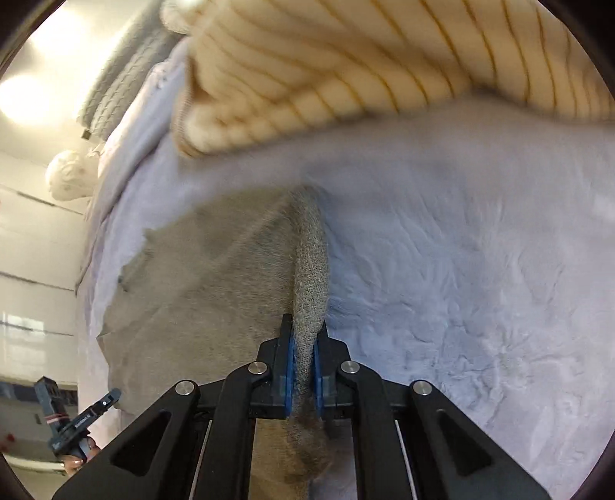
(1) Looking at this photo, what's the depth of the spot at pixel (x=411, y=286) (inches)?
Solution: 4.0in.
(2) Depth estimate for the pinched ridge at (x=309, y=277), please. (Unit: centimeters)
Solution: 12.0cm.
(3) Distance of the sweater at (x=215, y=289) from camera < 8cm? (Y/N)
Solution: N.
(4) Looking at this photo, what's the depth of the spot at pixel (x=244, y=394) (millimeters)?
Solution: 67mm.
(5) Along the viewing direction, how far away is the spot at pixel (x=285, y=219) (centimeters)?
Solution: 14.9cm.
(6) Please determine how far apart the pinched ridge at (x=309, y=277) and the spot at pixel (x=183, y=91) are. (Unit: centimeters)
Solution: 22.9cm.
